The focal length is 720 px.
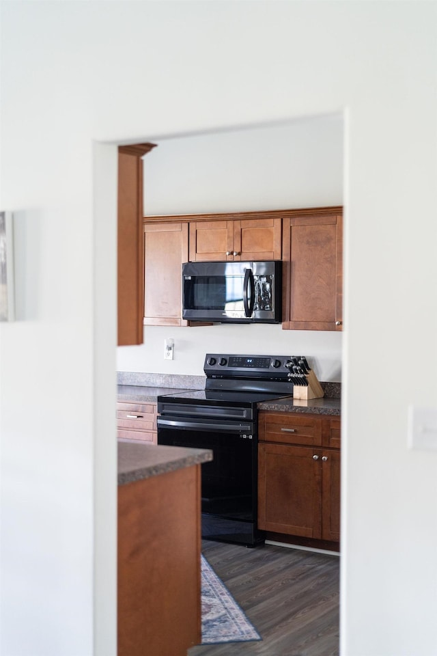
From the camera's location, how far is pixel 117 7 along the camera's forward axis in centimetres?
233

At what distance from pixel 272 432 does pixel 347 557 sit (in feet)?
8.26

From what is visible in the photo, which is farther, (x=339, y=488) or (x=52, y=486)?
(x=339, y=488)

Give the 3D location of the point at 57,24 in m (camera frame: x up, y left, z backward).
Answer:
(1.03, 0.55, -2.45)

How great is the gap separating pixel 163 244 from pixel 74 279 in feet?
8.97

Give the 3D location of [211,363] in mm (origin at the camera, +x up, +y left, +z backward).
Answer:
(-256, 52, -5230)

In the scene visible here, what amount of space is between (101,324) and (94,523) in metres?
0.64

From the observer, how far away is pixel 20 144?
8.23ft

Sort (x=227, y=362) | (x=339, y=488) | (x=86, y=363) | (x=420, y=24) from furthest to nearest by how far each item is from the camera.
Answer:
1. (x=227, y=362)
2. (x=339, y=488)
3. (x=86, y=363)
4. (x=420, y=24)

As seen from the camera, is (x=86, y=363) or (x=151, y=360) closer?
(x=86, y=363)

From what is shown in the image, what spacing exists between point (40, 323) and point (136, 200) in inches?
21.5

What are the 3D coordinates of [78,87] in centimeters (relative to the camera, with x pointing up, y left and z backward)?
(80, 47, -239)

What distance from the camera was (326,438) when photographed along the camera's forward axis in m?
4.31

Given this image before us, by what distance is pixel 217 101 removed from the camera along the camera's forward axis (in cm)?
214

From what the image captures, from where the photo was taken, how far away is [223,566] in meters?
4.16

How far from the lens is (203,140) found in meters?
5.27

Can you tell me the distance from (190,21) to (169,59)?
127 millimetres

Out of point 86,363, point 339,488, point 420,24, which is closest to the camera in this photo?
point 420,24

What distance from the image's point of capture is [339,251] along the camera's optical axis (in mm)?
4449

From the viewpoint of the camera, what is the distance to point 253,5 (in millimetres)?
2092

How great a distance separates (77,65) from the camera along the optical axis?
7.87 ft

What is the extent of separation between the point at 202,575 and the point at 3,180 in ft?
8.14

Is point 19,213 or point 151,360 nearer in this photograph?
point 19,213
